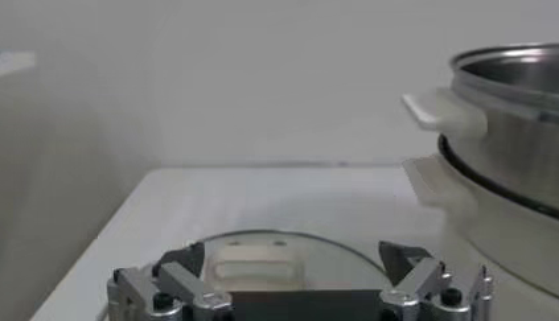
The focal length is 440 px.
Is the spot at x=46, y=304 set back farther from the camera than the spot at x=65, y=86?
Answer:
no
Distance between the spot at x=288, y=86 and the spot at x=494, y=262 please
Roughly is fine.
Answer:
0.43 meters
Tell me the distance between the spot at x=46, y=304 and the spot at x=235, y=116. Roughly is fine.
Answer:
0.38 meters
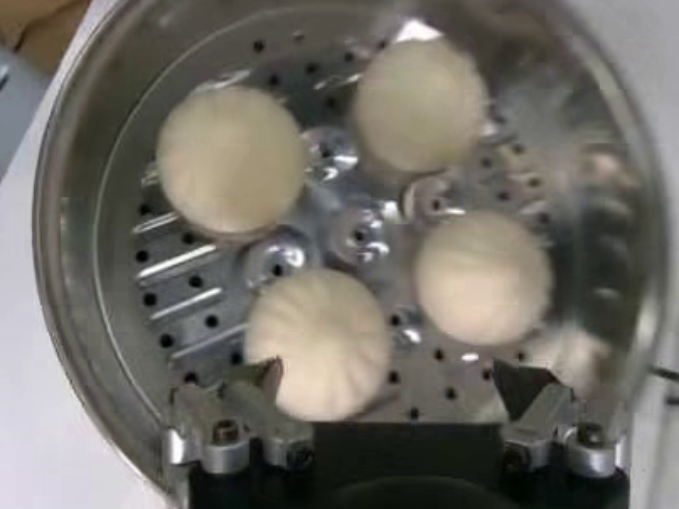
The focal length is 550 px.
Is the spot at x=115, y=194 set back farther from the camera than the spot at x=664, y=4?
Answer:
no
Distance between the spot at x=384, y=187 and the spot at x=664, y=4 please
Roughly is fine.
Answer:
0.46 meters
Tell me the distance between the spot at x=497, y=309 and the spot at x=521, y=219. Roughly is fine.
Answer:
0.07 meters
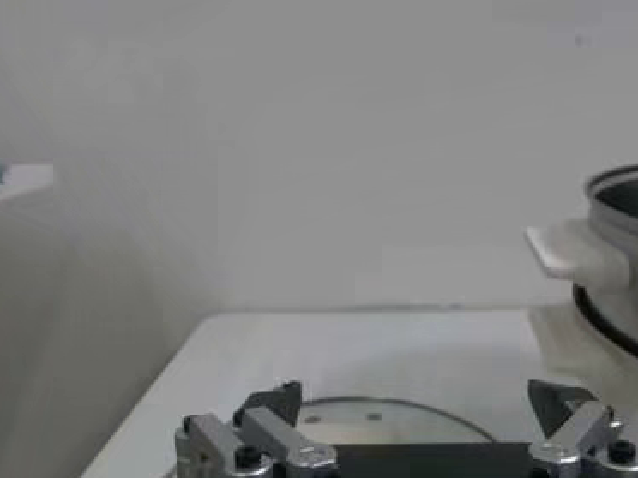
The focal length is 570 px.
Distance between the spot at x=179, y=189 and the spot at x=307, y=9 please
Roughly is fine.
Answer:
0.26 meters
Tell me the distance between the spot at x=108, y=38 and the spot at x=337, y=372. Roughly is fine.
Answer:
0.45 meters
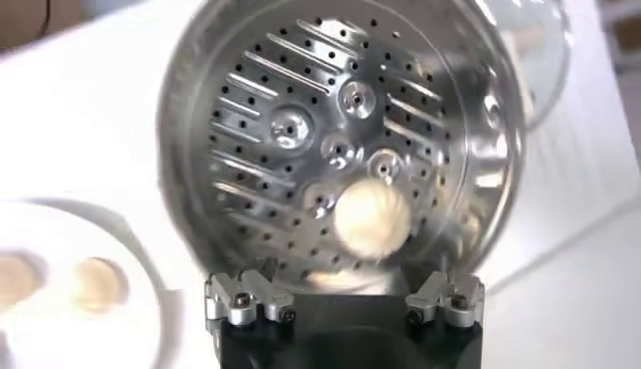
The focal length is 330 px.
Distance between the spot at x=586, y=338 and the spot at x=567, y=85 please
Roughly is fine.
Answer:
0.48 meters
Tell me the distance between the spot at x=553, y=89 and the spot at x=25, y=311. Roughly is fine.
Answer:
0.85 meters
